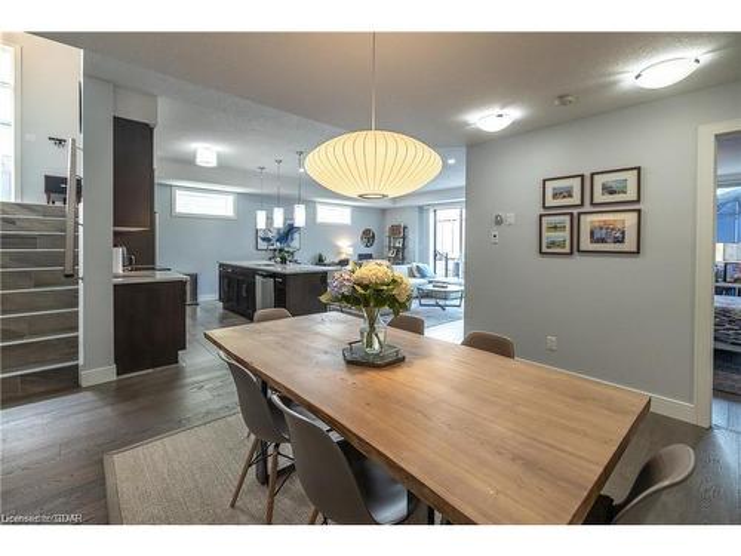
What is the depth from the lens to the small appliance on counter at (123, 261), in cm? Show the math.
Edges: (121, 245), (121, 273)
Physical size parallel to the image plane: about 31.0 cm
Size in the image = 273 - 245 = 28 px
Focal length: about 360 px
Depth = focal length * physical size / size in the image = 360 * 31.0 / 28 = 398.6 cm
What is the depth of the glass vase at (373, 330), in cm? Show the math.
Edges: (372, 307), (372, 354)
Physical size parallel to the image plane: about 22.0 cm
Size in the image = 354 - 307 = 47 px
Depth = focal length * physical size / size in the image = 360 * 22.0 / 47 = 168.5 cm
